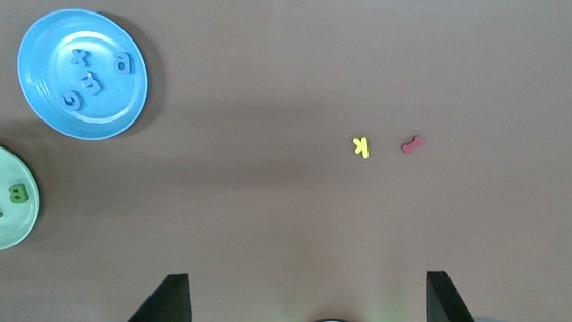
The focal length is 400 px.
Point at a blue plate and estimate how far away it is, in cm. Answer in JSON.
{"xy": [79, 63], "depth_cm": 61.7}
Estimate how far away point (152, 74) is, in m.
0.629
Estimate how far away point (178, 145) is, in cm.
65.7
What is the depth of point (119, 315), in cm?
73.9
